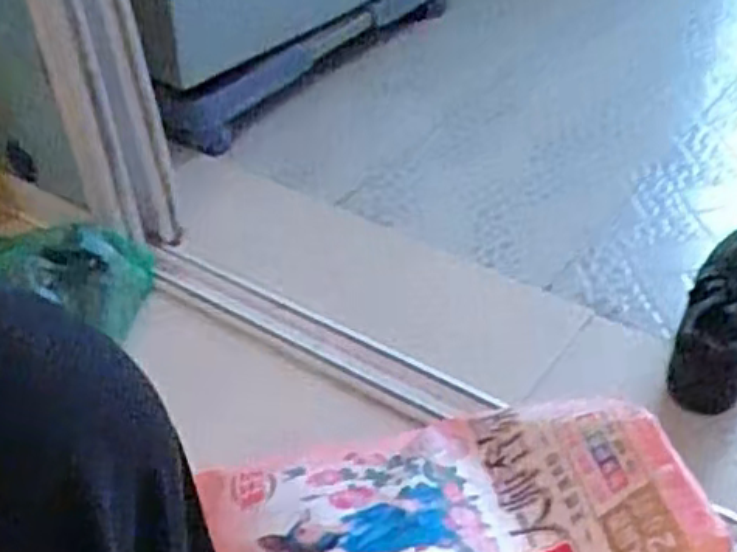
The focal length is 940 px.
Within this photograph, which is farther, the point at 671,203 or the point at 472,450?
the point at 671,203

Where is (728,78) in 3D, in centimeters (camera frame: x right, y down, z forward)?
(48.4, -26.6, 126.0)

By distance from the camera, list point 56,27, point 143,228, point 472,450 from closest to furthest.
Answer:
point 472,450, point 56,27, point 143,228

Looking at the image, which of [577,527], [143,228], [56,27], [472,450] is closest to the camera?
[577,527]

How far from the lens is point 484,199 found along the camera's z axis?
107.5cm

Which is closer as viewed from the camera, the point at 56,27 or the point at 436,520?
the point at 436,520

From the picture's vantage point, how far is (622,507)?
2.039ft

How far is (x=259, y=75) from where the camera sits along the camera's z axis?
120.0 centimetres

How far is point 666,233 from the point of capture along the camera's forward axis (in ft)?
3.49

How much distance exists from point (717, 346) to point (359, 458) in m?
0.33

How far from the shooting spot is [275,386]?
3.114ft

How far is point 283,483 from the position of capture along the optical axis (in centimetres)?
74.2

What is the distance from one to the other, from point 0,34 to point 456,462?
612 millimetres

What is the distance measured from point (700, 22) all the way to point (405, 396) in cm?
90.3

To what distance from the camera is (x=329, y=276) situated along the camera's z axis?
4.164ft

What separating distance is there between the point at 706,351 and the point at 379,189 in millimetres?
471

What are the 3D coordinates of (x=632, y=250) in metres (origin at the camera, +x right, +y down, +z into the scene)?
(0.282, -0.027, 1.004)

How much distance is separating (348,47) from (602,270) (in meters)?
0.45

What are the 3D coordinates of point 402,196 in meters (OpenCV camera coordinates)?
(0.042, -0.098, 1.150)

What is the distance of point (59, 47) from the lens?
2.928 ft

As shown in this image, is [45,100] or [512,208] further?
[512,208]

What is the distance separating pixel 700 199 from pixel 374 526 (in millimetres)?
634

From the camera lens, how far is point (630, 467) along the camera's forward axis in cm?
63.9
